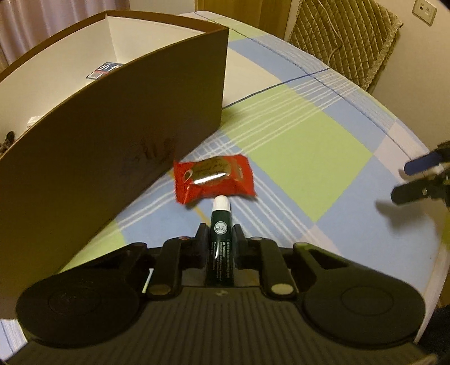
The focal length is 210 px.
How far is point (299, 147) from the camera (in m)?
0.22
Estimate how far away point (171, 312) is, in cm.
4.9
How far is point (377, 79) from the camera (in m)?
0.57
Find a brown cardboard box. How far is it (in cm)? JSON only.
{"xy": [108, 136], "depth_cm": 11.8}
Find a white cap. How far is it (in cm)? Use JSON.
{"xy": [221, 203], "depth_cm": 16.7}
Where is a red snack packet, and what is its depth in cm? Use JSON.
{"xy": [221, 175], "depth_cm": 17.0}
